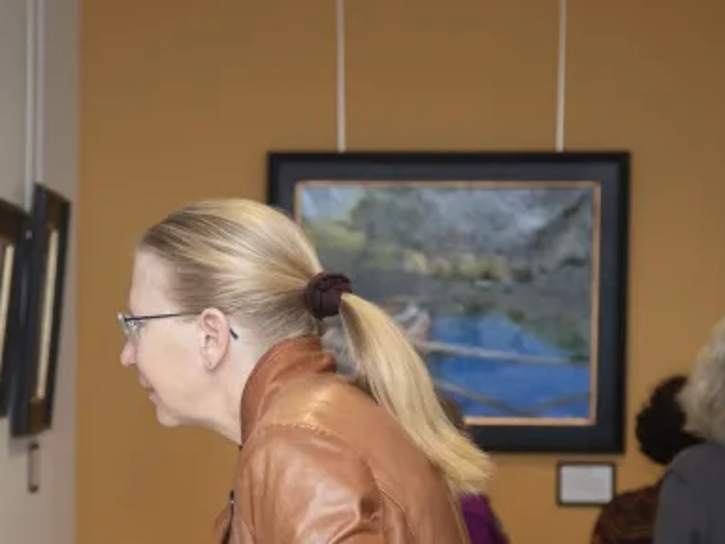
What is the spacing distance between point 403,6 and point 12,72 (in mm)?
1912

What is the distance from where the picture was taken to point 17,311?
323 inches

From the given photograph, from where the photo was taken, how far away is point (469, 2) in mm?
9576

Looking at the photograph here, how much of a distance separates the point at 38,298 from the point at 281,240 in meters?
5.16

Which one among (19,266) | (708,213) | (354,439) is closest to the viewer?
(354,439)

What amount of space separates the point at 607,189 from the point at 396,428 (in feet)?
20.8

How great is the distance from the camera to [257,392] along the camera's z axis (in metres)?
3.33

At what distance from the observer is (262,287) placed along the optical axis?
3374 mm

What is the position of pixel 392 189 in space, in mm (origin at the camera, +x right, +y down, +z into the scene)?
(113, -313, 9398)

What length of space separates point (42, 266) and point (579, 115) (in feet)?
7.42

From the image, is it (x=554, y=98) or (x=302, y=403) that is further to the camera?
(x=554, y=98)

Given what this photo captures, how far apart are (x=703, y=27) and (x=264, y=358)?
254 inches

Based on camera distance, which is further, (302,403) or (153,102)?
(153,102)

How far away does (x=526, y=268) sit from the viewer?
31.0ft

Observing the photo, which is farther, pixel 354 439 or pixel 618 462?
pixel 618 462

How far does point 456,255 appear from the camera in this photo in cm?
943

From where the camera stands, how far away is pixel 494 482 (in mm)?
9598

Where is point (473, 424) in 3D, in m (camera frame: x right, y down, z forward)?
(0.42, 0.58, 9.48)

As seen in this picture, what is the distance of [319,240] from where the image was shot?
9.39 m

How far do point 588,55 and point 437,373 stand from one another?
1.34 metres

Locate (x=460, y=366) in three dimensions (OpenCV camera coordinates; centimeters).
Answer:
(37, 36, 946)

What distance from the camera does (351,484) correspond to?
3.06 m

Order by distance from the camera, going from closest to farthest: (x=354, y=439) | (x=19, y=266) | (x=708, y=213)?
(x=354, y=439)
(x=19, y=266)
(x=708, y=213)
